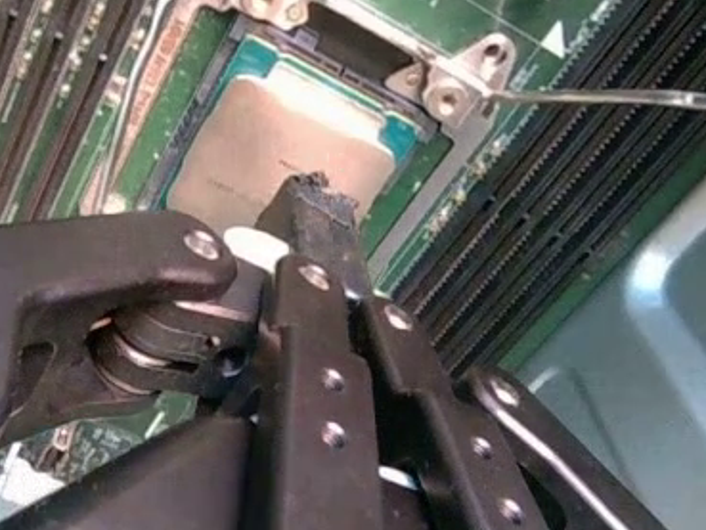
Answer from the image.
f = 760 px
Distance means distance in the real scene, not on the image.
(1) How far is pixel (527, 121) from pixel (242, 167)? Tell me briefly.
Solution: Just about 67 millimetres.
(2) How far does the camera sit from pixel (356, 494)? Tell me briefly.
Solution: Approximately 75 millimetres.
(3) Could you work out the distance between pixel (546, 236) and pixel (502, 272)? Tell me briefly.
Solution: Estimated: 15 millimetres.
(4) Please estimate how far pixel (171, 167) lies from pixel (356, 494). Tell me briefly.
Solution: The distance is about 119 millimetres.
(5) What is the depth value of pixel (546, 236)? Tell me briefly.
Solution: That's 195 millimetres.
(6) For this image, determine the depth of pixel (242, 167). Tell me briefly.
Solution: That's 172 millimetres.
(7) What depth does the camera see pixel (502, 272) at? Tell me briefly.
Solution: That's 202 millimetres.
